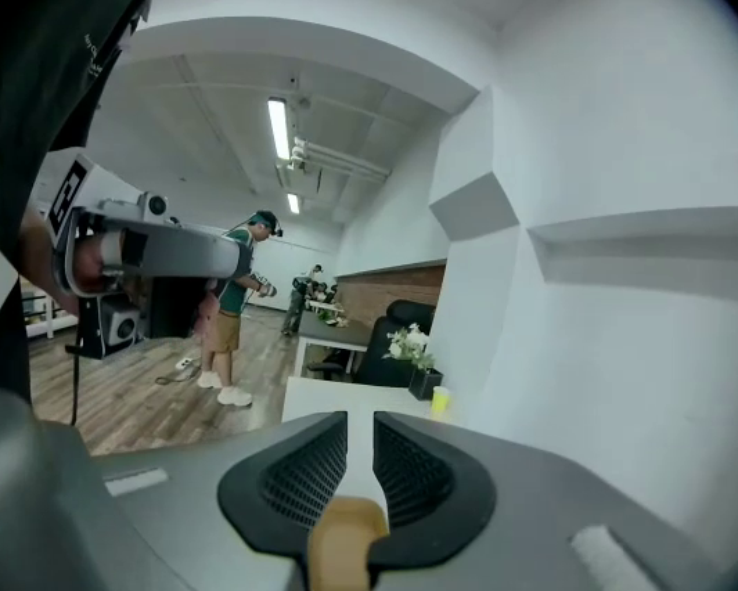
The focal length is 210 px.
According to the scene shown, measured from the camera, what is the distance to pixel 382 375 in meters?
1.22

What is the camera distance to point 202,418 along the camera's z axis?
110.1 centimetres

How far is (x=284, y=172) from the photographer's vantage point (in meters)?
3.10

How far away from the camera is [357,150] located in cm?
266.8

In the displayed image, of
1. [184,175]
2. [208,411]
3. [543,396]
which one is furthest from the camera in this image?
[184,175]

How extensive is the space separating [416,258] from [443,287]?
521mm

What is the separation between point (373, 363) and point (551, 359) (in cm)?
97.7

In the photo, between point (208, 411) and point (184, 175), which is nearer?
point (208, 411)

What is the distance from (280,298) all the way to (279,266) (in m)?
0.89

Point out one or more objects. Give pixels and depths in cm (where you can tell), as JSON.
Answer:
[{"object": "distance", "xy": [236, 314], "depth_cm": 141.7}, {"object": "container", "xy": [345, 544]}]

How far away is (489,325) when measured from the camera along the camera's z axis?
0.67 m

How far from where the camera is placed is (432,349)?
3.089 ft

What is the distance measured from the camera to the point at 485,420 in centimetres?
62.0

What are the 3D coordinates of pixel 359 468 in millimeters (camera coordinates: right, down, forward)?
(-17, 375, 369)

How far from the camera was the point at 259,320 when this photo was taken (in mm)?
4270

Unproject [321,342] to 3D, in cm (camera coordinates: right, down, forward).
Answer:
(-35.2, 35.1, 151.3)

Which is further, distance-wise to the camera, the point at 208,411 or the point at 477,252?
the point at 208,411

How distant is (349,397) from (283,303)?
5.42m
